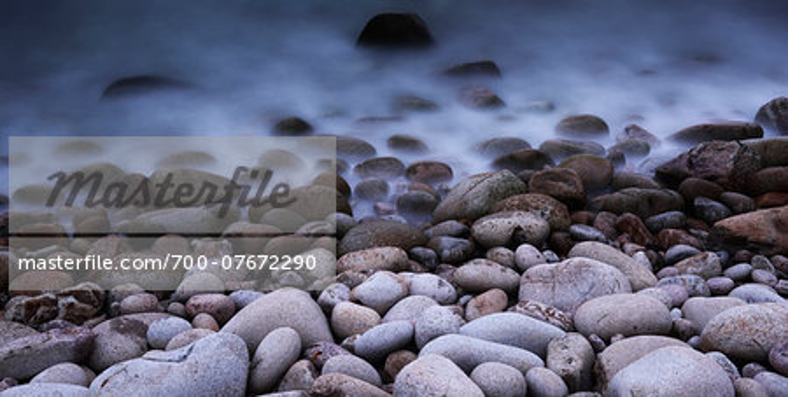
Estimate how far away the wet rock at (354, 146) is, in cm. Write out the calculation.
Endpoints: (336, 148), (376, 150)
Real size ≈ 28.7 cm
Size in pixels = √((376 − 336)² + (150 − 148)²) = 40 px
Focal length ≈ 610 px
Distance from the camera = focal length × real size ÷ size in pixels = 610 × 28.7 ÷ 40 = 437.7 cm
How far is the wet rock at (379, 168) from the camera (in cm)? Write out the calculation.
Endpoints: (354, 167), (405, 167)
Real size ≈ 34.6 cm
Size in pixels = 405 − 354 = 51 px
Distance from the camera = focal length × real size ÷ size in pixels = 610 × 34.6 ÷ 51 = 413.8 cm
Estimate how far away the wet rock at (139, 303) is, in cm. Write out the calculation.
Endpoints: (119, 305), (159, 301)
Real size ≈ 16.1 cm
Size in pixels = √((159 − 119)² + (305 − 301)²) = 40 px
Distance from the camera = focal length × real size ÷ size in pixels = 610 × 16.1 ÷ 40 = 245.5 cm
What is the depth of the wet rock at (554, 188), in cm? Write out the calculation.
Endpoints: (530, 177), (586, 201)
Real size ≈ 34.5 cm
Size in pixels = √((586 − 530)² + (201 − 177)²) = 61 px
Distance from the camera = focal length × real size ÷ size in pixels = 610 × 34.5 ÷ 61 = 345.0 cm
